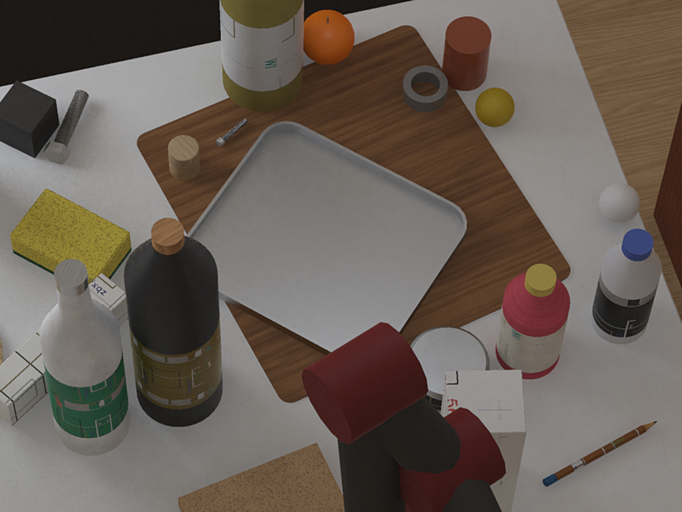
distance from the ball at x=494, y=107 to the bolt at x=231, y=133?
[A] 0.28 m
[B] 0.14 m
A
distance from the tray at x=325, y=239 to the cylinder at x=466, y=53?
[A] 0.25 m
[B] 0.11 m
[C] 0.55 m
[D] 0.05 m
A
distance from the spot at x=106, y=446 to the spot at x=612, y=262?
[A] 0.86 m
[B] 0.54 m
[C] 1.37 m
B
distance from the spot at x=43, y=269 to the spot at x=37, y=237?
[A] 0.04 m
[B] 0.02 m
A
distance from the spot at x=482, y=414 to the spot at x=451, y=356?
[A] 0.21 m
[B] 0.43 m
A
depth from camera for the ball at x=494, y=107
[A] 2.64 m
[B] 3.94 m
A
